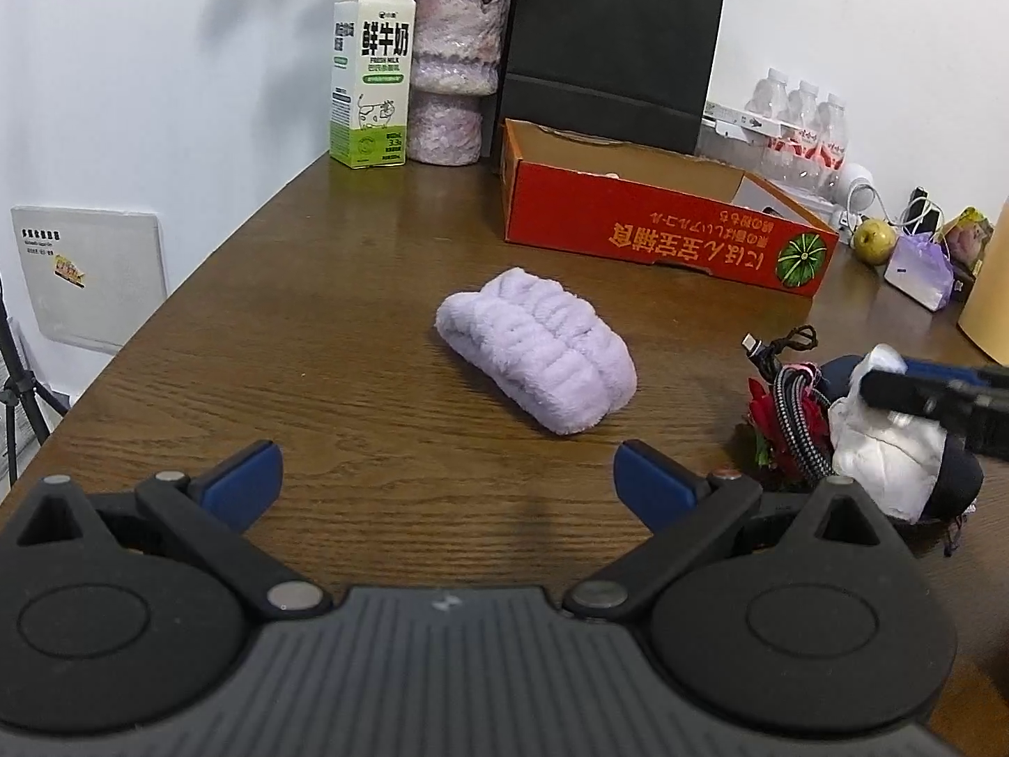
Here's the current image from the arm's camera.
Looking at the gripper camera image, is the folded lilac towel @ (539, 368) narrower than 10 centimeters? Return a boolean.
true
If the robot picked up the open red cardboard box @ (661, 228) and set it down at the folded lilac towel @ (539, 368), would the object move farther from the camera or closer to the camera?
closer
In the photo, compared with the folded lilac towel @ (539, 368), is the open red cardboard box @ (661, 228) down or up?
up
